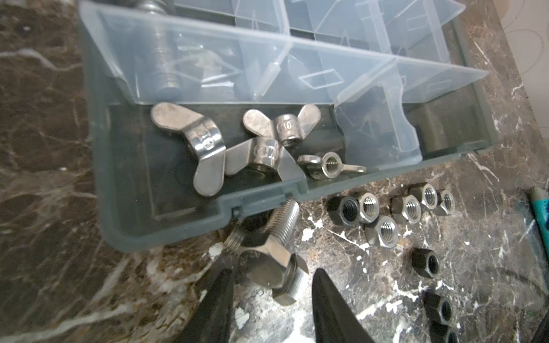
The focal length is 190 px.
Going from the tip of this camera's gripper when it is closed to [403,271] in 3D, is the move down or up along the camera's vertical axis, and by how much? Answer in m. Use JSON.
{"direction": "down", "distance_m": 0.033}

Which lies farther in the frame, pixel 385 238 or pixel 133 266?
pixel 385 238

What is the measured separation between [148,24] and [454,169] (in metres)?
0.321

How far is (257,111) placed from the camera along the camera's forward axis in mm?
130

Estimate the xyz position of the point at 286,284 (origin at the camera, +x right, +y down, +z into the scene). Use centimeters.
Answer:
(0.7, 5.7, 10.3)

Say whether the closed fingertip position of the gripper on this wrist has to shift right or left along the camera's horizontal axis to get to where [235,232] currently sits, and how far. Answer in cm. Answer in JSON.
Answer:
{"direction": "left", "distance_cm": 2.0}

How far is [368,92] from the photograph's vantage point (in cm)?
13.4

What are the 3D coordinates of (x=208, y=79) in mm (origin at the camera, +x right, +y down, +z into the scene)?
(-33, -43, 98)

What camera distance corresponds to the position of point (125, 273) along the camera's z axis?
9.5 cm

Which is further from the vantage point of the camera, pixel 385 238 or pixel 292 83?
pixel 385 238

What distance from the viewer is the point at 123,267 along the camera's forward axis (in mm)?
95

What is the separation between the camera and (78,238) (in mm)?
90

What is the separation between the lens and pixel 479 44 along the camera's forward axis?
0.347 meters

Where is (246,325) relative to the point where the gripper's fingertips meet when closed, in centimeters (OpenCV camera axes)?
(-1.5, 3.4, 1.9)

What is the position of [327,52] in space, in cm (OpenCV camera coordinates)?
(2.8, -5.5, 9.6)

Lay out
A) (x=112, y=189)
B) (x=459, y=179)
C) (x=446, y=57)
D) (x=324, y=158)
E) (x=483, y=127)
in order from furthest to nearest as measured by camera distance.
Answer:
(x=459, y=179) > (x=483, y=127) > (x=446, y=57) > (x=324, y=158) > (x=112, y=189)

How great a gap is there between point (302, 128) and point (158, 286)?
120mm

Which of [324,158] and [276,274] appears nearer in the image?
[276,274]

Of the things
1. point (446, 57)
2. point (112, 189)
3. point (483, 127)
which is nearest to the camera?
point (112, 189)

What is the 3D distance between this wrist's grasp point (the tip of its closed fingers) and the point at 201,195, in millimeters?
58

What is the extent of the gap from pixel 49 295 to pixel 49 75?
97 mm

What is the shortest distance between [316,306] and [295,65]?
0.110 m

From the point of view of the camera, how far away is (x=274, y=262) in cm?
8.4

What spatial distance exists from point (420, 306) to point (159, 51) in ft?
0.842

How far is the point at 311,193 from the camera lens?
8.8 cm

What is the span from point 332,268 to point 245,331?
0.071 metres

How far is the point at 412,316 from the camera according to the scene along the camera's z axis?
0.168 meters
